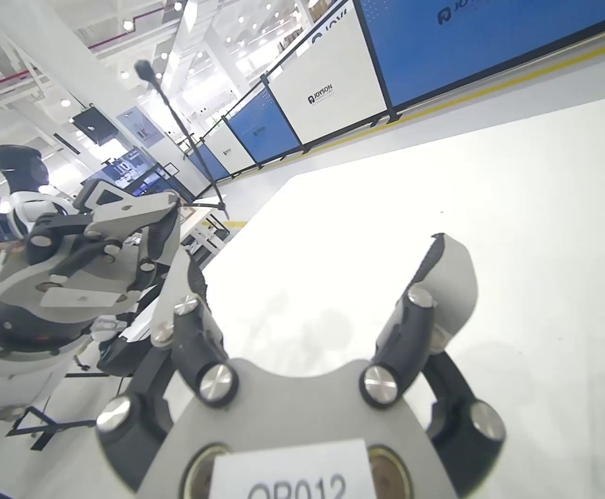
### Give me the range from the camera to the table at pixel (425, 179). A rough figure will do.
approx. 38 cm

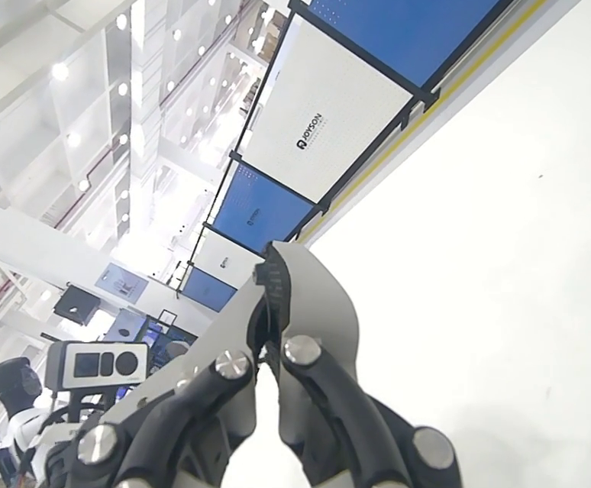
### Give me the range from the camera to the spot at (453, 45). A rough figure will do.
approx. 220 cm

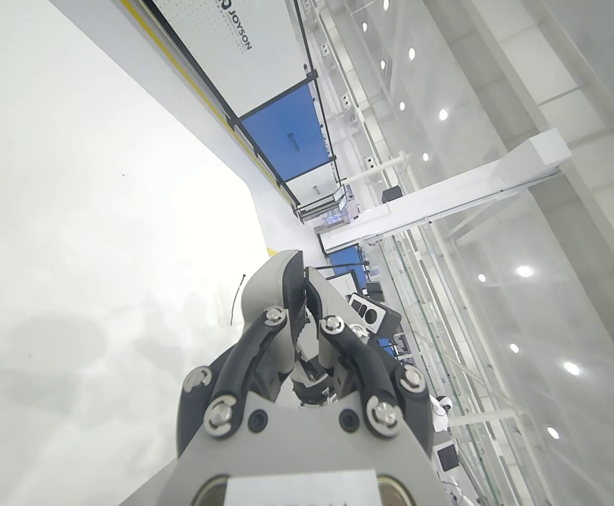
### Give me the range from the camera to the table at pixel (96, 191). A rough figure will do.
approx. 25 cm

